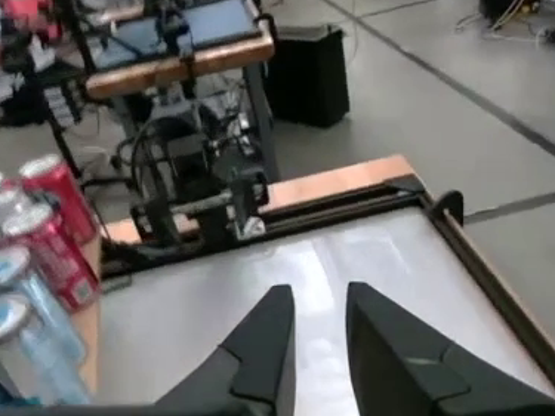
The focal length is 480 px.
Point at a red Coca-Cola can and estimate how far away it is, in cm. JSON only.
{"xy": [31, 230], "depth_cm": 50.4}
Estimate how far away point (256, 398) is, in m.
0.06
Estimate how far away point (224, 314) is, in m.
0.74
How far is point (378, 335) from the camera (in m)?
0.09
